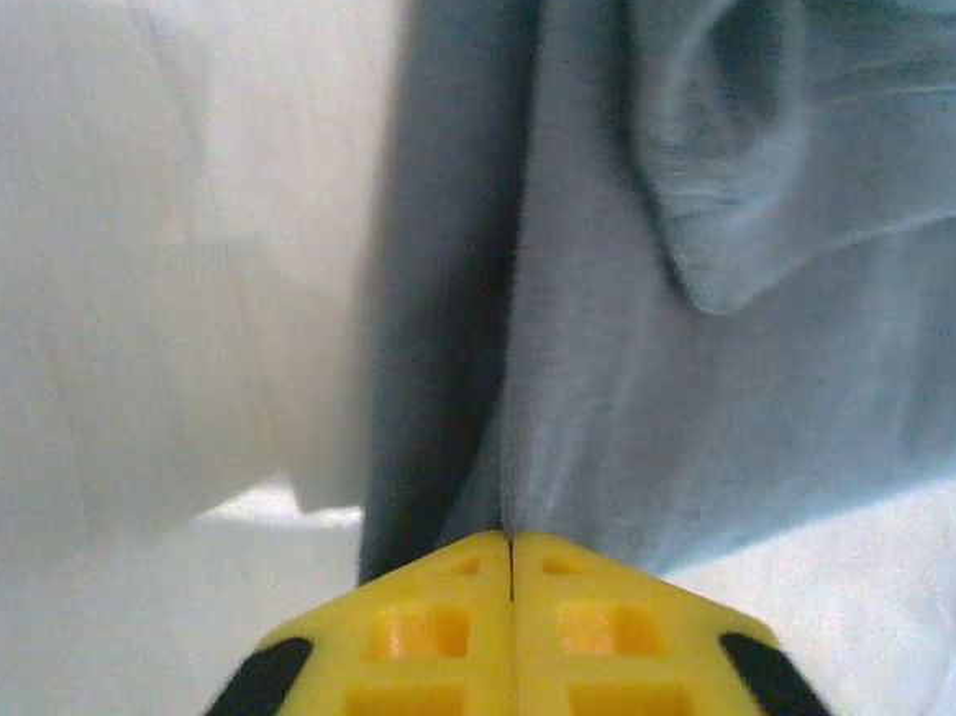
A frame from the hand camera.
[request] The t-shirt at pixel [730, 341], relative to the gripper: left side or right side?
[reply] right
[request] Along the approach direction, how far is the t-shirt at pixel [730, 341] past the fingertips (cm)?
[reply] 6.1
